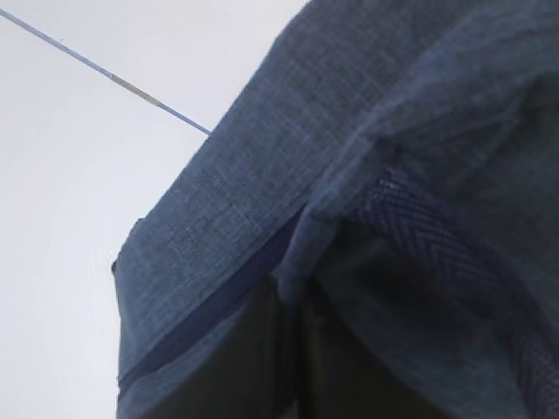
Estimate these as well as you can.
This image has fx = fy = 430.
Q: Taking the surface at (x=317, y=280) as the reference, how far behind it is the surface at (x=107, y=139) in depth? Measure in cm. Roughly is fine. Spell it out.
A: twenty-two centimetres
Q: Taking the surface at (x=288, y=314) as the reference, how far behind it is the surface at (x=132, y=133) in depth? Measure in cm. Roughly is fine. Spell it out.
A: twenty-four centimetres
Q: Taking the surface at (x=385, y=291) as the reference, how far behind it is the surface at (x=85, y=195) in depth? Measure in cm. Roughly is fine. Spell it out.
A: twenty-one centimetres
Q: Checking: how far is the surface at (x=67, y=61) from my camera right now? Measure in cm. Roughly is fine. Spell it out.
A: thirty-one centimetres
